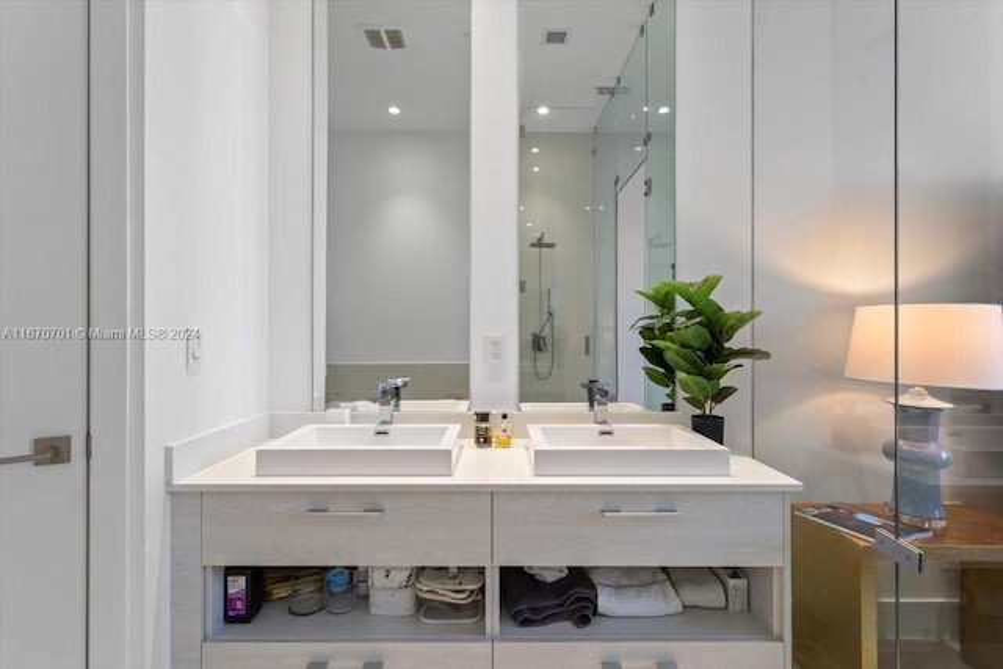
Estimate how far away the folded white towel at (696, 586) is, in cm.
145.1
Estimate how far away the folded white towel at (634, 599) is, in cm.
139.8
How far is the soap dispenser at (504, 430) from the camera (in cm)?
177.1
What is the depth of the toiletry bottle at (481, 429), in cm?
176.3
